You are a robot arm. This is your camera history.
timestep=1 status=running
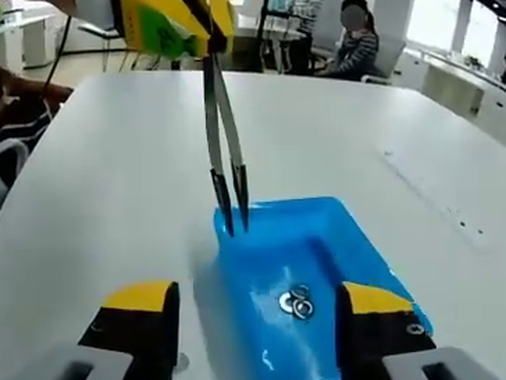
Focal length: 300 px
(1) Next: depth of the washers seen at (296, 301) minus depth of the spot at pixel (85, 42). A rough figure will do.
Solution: -130 inches
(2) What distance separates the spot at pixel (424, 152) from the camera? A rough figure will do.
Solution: 21 inches
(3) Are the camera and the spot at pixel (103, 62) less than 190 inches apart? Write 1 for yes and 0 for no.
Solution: 1
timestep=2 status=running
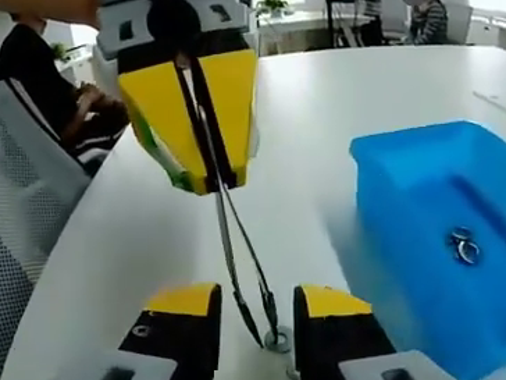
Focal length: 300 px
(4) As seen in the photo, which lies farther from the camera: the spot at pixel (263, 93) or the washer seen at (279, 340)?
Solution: the spot at pixel (263, 93)
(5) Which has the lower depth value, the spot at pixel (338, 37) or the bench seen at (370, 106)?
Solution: the bench seen at (370, 106)
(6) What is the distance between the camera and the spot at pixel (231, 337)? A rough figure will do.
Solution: 6 inches
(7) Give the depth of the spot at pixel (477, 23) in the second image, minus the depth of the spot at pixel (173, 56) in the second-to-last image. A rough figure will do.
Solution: 77 inches
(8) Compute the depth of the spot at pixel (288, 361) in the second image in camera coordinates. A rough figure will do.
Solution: 5 inches
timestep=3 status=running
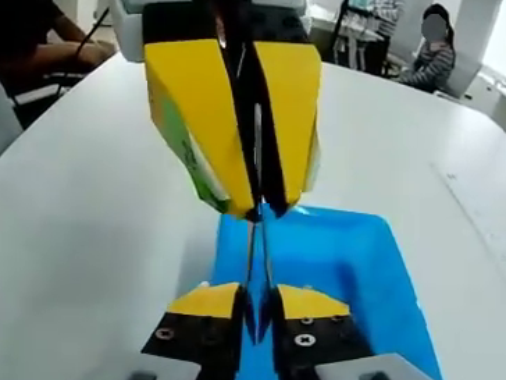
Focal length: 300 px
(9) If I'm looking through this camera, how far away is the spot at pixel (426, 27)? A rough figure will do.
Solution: 66 inches
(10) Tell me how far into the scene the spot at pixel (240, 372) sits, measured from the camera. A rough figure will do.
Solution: 6 inches
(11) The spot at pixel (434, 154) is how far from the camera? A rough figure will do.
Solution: 17 inches
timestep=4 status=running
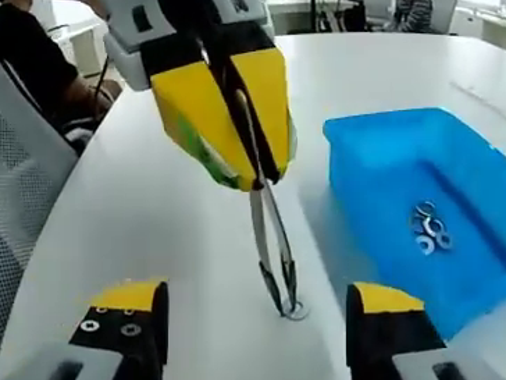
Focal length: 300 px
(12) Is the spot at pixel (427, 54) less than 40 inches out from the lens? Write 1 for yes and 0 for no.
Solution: 1
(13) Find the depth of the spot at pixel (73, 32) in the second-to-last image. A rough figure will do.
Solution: 30 inches
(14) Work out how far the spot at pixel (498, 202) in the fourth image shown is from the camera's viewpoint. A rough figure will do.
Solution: 6 inches
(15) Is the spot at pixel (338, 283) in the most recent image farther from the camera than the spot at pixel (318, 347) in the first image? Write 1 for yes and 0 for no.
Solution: 0
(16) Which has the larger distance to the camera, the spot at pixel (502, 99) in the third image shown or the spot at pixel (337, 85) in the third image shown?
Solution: the spot at pixel (502, 99) in the third image shown
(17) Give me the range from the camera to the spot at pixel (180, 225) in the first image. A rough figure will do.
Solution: 12 inches
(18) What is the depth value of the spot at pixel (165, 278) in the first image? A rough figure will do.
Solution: 9 inches
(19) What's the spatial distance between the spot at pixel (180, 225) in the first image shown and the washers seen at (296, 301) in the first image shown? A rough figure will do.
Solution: 5 inches
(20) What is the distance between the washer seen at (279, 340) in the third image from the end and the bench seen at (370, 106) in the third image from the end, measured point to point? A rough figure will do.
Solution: 13 inches
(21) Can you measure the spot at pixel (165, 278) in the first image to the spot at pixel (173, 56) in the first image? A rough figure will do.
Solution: 8 inches
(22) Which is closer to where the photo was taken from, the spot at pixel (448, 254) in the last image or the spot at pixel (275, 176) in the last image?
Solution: the spot at pixel (275, 176) in the last image
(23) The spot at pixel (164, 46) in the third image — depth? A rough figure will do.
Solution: 3 inches
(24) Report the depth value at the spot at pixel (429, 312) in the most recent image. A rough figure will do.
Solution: 4 inches
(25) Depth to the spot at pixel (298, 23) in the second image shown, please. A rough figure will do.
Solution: 77 inches
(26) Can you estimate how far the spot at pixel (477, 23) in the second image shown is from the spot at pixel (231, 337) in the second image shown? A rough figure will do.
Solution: 139 inches
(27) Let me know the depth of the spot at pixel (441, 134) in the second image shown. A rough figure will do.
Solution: 7 inches
